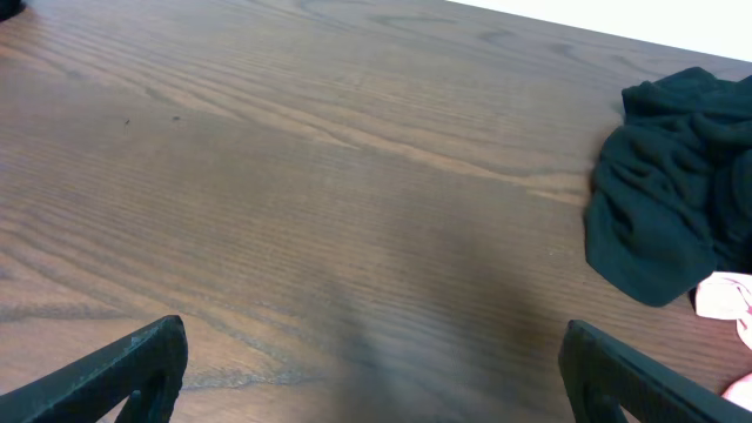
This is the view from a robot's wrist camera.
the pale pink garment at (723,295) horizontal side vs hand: right
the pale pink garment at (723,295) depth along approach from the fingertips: 5 in
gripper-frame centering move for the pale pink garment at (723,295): right 9 in; down 3 in
